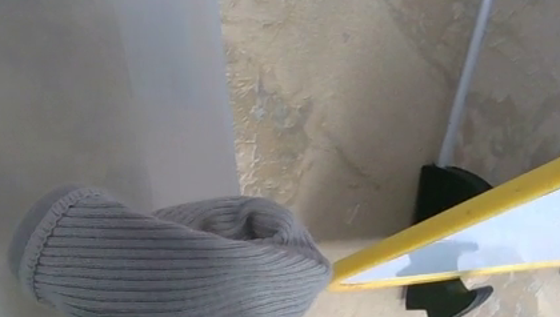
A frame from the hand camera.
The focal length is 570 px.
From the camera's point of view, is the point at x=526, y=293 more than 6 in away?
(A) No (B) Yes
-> B
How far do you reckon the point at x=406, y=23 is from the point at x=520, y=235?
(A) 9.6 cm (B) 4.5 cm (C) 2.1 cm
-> A
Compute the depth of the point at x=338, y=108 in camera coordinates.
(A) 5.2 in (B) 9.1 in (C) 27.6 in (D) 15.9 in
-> B
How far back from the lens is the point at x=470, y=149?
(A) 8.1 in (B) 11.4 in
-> B
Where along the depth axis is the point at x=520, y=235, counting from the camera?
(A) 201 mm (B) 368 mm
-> A
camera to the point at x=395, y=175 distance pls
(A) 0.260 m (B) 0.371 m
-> A
